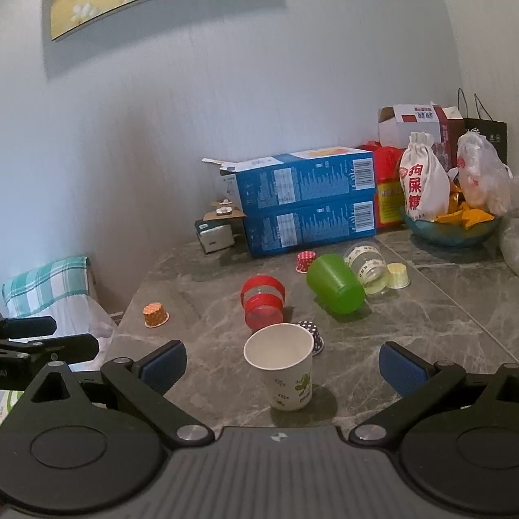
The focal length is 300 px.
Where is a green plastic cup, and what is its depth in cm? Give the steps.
Location: (333, 281)
Opposite edges: (316, 259), (354, 310)
Apparent size = √((354 - 316)² + (310 - 259)²) = 64 px
True size ≈ 10.1 cm
Depth = focal length · true size / apparent size = 300 · 10.1 / 64 = 47.3 cm
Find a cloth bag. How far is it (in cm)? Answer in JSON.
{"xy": [423, 179], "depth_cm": 54.8}
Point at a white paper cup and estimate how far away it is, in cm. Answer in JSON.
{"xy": [279, 351], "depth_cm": 31.9}
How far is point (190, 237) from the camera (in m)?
0.918
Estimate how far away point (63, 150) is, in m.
0.721
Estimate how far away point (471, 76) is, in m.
0.750
